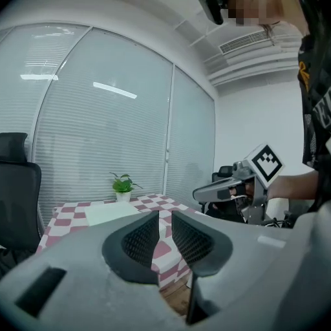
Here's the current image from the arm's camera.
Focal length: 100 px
[request] Estimate the camera's range to the slab @ (x=112, y=211). (in mm)
[reply] 413
[request] which is nearer, the spot at pixel (x=208, y=174) or the spot at pixel (x=84, y=146)
[reply] spot at pixel (x=84, y=146)
[request] What's the distance between the spot at pixel (x=232, y=140) and the slab @ (x=112, y=211) in mm?
[reply] 1915
[request] What's the distance to the spot at pixel (x=202, y=105) from the camera position in mm?
[reply] 1359
[request] How far do you reckon the spot at pixel (x=227, y=207) is from the spot at pixel (x=84, y=146) in mm?
[reply] 818
[request] Give the depth of the spot at pixel (x=103, y=86) relative to the camera. (in mm)
[reply] 560
[request] How far is the spot at pixel (x=103, y=86) to the spot at pixel (x=240, y=100) in mm?
[reply] 2234
